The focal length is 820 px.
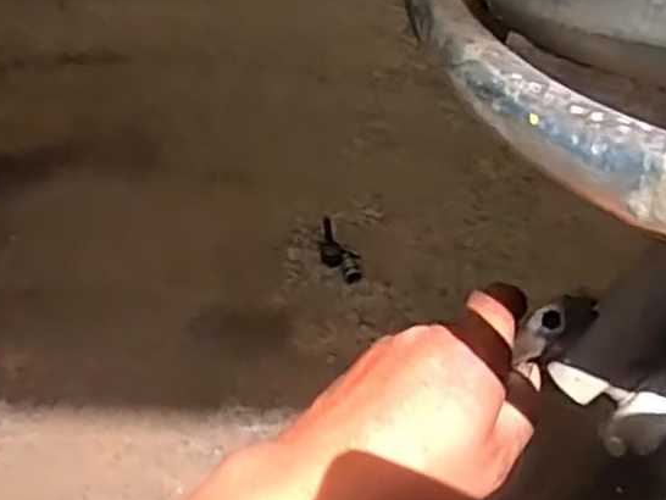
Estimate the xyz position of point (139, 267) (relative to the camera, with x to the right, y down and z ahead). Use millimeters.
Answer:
(-260, 24, 1105)

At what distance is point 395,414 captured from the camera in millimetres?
336

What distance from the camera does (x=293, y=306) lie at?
0.973 meters

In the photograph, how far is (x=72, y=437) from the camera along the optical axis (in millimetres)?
866

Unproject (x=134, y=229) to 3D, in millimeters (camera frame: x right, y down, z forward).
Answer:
(-266, -27, 1104)

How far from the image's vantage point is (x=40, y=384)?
0.912 meters

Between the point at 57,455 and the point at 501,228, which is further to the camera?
the point at 501,228

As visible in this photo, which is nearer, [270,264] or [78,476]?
[78,476]

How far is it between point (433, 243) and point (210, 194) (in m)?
0.322

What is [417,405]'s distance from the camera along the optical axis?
0.336 m

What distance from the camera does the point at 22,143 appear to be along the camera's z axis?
4.564ft

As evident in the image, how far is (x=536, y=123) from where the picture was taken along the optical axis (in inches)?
7.25

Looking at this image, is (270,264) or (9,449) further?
(270,264)

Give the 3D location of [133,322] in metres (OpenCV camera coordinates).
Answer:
(-0.266, 0.097, 1.096)

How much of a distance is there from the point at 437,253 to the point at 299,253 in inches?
6.88

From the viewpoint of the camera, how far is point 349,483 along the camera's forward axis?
0.319 meters

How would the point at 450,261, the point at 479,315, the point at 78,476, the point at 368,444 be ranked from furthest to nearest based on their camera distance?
the point at 450,261, the point at 78,476, the point at 479,315, the point at 368,444

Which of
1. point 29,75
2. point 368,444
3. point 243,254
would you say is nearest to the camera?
point 368,444

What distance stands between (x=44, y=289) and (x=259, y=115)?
40.2 cm

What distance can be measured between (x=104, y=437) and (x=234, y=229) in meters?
0.381

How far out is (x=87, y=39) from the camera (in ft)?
5.119

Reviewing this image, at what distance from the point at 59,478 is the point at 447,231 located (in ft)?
1.803

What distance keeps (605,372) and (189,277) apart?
0.821 metres
